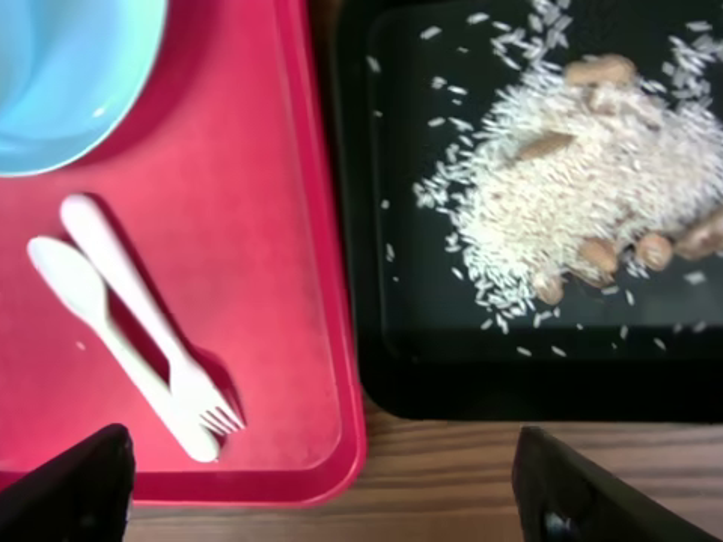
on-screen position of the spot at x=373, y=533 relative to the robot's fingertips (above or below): below
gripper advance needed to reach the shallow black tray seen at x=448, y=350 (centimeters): 13.8
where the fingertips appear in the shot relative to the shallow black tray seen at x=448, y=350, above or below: below
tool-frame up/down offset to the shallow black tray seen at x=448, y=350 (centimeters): 7.0 down
